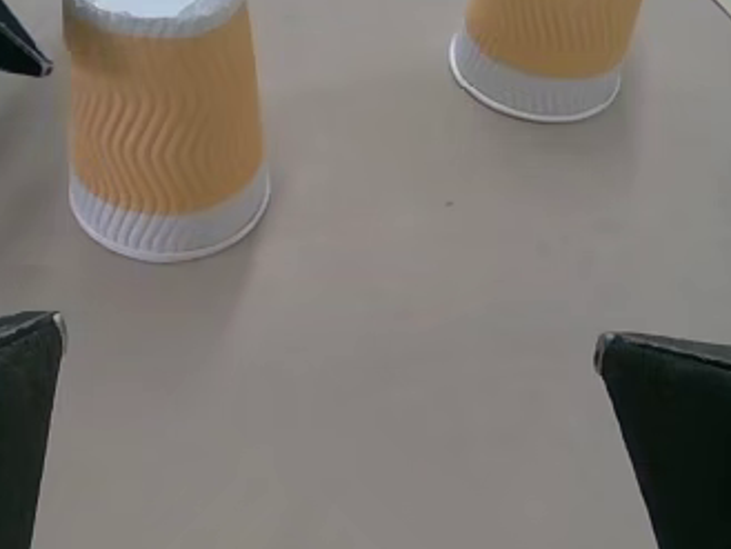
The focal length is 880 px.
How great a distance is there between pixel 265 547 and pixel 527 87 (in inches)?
8.07

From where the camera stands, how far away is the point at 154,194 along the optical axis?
0.927ft

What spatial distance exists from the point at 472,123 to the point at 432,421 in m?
0.142

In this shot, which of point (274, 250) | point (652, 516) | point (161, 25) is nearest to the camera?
point (652, 516)

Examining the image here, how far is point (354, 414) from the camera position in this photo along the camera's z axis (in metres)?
0.274

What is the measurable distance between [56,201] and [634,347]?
26.4 centimetres

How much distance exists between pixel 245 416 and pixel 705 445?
19.8cm

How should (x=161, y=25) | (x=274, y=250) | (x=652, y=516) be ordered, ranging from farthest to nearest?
(x=274, y=250) → (x=161, y=25) → (x=652, y=516)

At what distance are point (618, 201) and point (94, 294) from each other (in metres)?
0.199

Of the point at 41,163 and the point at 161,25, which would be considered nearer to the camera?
the point at 161,25

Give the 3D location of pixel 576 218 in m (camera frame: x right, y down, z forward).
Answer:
(0.078, -0.021, 0.339)

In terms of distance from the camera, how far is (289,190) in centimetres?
33.5

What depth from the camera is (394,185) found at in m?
0.341

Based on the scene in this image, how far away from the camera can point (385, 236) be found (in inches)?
12.75

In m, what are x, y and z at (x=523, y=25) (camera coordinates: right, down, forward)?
(0.057, -0.091, 0.333)

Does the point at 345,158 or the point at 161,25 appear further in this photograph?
the point at 345,158

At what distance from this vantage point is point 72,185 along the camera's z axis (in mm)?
305

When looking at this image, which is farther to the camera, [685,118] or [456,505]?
[685,118]

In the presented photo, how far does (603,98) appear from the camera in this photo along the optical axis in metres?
0.361

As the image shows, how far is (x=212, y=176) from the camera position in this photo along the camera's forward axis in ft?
0.935

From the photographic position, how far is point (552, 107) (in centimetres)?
35.6

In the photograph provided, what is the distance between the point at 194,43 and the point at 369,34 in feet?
0.539

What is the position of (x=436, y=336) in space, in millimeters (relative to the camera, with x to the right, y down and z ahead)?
(23, 21, 297)
